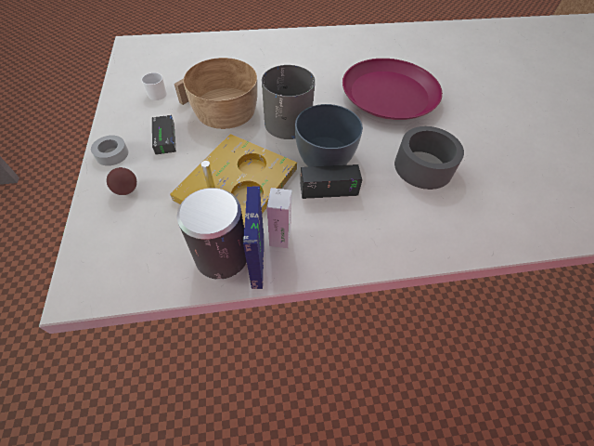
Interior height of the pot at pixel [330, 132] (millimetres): 61
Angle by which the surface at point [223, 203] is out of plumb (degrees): 90
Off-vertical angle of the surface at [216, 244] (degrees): 0
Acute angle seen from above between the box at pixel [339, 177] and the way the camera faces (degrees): 82
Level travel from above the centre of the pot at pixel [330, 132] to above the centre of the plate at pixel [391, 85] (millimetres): 221
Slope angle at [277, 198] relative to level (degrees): 0
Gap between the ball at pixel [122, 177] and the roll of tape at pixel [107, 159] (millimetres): 44
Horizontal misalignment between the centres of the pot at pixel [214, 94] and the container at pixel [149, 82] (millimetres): 145
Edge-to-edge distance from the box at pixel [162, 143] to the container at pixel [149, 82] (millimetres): 75
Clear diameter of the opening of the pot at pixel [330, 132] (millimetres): 104
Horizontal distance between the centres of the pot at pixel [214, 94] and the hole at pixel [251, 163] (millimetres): 170
